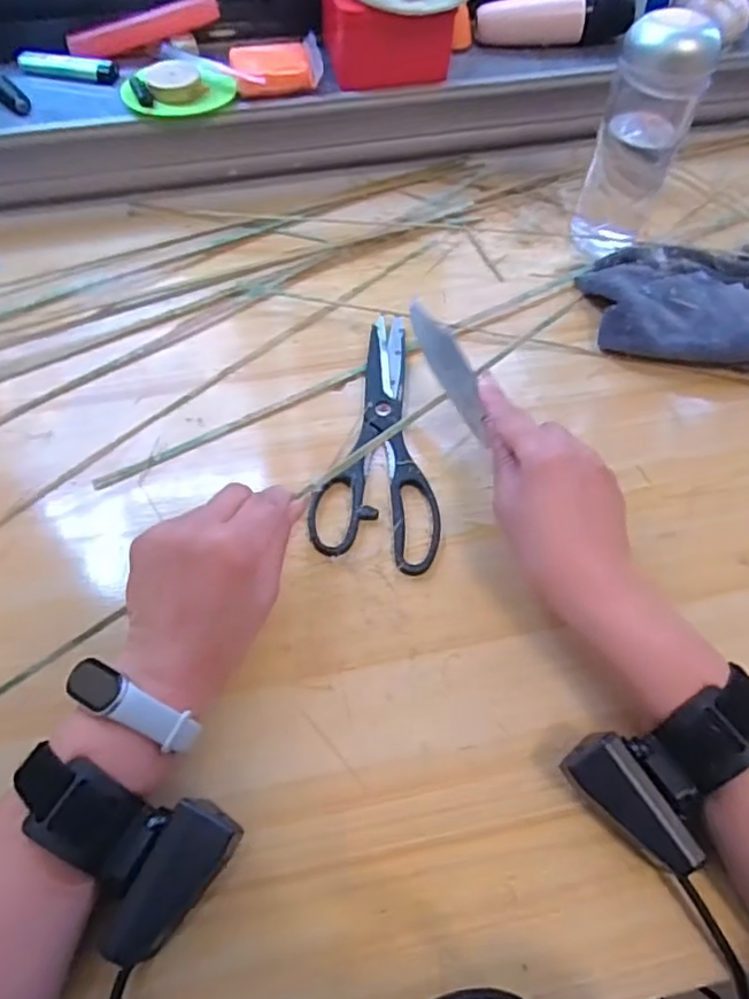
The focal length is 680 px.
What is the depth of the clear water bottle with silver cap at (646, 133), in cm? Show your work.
Edge pixels: (685, 8), (602, 258)
Actual size across the view ≈ 19.4 cm
Size in the image = √((685 − 602)² + (258 − 8)²) = 263 px
Depth = focal length × actual size / size in the image = 680 × 19.4 / 263 = 50.2 cm
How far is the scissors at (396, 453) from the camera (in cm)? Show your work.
Edge pixels: (398, 317), (340, 556)
Actual size across the view ≈ 17.0 cm
Size in the image = √((398 − 340)² + (556 − 317)²) = 246 px
Depth = focal length × actual size / size in the image = 680 × 17.0 / 246 = 47.0 cm
